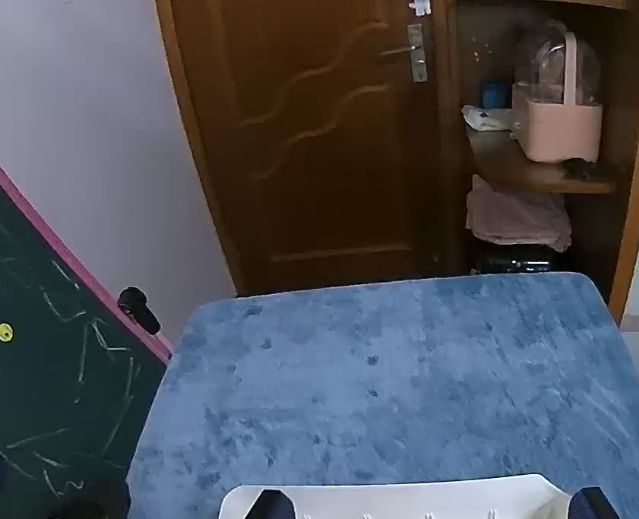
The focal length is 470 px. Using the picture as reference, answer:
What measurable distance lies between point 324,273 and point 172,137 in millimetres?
785

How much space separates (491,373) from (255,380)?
0.316 meters

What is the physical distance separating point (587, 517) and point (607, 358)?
1.718 feet

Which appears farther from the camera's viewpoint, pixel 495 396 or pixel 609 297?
pixel 609 297

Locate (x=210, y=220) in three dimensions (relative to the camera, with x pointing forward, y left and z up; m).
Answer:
(1.756, 0.414, 0.158)

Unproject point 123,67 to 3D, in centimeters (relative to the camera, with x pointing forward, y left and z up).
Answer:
(122.3, 59.7, 58.7)

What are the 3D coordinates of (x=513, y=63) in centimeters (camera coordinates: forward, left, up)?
(126.2, -53.5, 62.8)

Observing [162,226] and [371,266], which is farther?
[371,266]

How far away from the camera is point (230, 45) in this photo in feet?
4.673

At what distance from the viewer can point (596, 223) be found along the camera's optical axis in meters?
0.996

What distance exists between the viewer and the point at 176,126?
1526 millimetres

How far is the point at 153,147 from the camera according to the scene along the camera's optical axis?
1.397m

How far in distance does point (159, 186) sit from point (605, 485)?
1.416 meters

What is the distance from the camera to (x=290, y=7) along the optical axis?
1.336m

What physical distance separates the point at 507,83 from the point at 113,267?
48.32 inches

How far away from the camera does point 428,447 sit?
0.472 metres

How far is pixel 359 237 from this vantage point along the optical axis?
68.21 inches

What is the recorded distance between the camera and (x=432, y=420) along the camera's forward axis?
19.79 inches

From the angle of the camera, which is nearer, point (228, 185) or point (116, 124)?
point (116, 124)

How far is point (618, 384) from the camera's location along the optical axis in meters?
0.474

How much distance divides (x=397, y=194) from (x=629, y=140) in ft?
2.974

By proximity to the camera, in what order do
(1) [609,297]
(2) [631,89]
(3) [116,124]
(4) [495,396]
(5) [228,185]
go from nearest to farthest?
(4) [495,396], (2) [631,89], (1) [609,297], (3) [116,124], (5) [228,185]

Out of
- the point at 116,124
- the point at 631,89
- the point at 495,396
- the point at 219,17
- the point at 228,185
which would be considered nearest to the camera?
the point at 495,396
